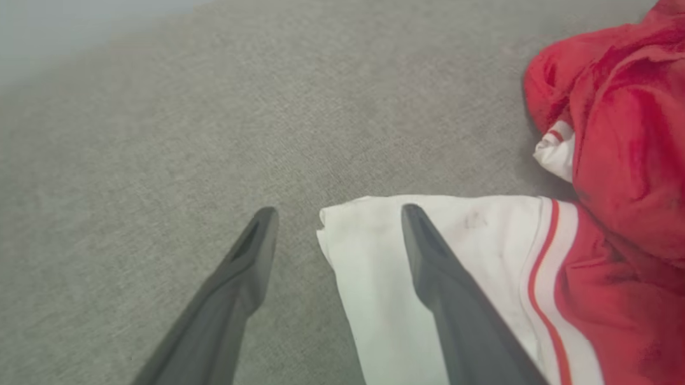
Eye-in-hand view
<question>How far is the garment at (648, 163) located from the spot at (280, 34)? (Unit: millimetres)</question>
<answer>244 millimetres.</answer>
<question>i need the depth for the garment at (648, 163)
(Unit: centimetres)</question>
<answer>13.4 centimetres.</answer>
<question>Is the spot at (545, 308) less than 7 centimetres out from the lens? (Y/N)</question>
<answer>N.</answer>
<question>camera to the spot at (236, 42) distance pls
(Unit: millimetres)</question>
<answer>238 millimetres.</answer>
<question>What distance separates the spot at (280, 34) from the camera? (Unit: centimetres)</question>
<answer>24.1 centimetres.</answer>
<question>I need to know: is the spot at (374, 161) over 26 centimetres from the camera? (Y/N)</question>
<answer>N.</answer>
